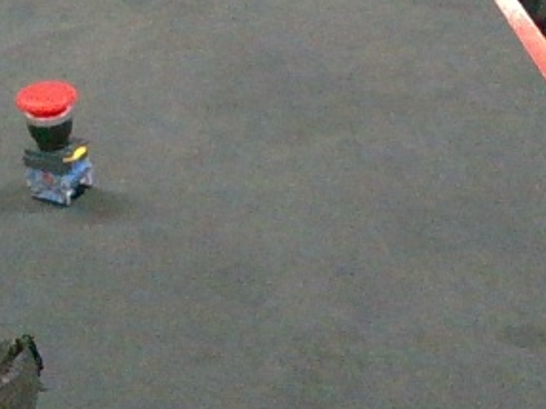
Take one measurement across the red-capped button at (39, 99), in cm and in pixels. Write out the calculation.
Real span: about 3.9 cm
Opposite edges: (16, 99), (77, 99)
Span in pixels = 77 - 16 = 61 px
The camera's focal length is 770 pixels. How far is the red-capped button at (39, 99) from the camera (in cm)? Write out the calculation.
Depth = focal length * real span / span in pixels = 770 * 3.9 / 61 = 49.2 cm
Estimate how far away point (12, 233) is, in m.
0.503
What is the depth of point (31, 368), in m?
0.098
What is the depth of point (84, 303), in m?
0.443
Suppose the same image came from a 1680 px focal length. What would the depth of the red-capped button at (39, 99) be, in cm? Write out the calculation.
Depth = focal length * real span / span in pixels = 1680 * 3.9 / 61 = 107.4 cm
